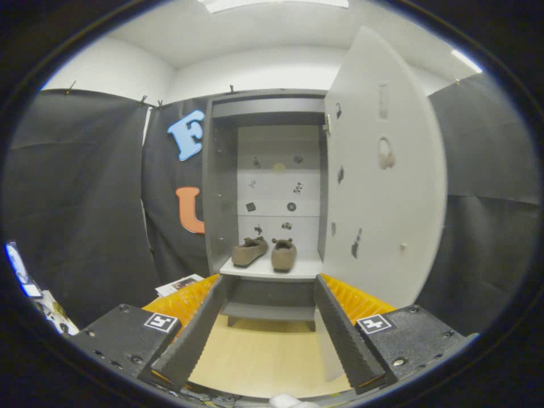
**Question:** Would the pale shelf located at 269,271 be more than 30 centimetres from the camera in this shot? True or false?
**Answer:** True.

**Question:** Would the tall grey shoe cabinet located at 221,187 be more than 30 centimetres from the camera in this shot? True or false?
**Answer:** True.

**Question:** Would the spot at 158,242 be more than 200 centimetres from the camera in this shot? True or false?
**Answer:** False.

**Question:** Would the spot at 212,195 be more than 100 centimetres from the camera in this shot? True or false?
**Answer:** False.

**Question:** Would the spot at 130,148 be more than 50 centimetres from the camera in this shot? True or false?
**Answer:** True.

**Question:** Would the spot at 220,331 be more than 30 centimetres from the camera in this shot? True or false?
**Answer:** True.

